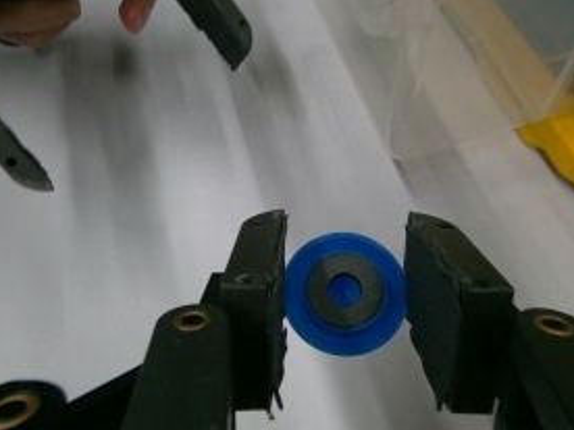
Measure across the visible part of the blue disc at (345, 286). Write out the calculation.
Real size ~ 2.3 cm
Edge pixels: (345, 233), (345, 354)
Size in pixels = 354 - 233 = 121 px
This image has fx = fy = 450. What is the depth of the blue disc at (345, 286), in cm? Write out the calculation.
Depth = focal length * real size / size in pixels = 450 * 2.3 / 121 = 8.6 cm
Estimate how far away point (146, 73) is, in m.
0.254
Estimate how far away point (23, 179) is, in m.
0.150
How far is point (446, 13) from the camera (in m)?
0.128
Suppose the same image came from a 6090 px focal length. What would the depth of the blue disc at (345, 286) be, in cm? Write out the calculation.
Depth = focal length * real size / size in pixels = 6090 * 2.3 / 121 = 115.8 cm
